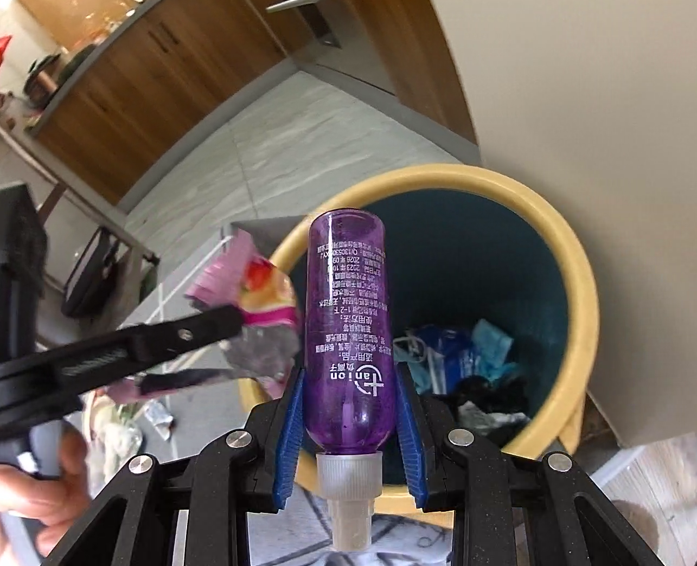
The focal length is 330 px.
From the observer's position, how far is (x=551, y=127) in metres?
0.16

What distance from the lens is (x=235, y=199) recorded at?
3.127 ft

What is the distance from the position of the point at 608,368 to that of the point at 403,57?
1.782 ft

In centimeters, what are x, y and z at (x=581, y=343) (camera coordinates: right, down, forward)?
(12.3, 3.1, 14.3)

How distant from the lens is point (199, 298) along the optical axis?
15.2 centimetres

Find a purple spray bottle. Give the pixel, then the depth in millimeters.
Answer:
[345,326], 109 millimeters

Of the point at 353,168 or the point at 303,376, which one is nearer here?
the point at 303,376

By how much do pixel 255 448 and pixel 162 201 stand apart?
154.1 cm

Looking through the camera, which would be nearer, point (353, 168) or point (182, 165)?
point (353, 168)

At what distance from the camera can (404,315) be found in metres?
0.41

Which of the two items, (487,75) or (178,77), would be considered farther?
(178,77)

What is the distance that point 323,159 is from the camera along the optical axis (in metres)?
0.84

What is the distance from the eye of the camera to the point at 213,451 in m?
0.07

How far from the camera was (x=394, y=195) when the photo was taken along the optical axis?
10.99 inches

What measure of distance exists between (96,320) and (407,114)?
1048 millimetres

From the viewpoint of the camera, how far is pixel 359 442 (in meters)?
0.10

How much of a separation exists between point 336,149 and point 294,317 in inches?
30.03

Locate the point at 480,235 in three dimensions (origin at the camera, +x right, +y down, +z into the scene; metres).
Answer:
(0.115, -0.042, 0.272)
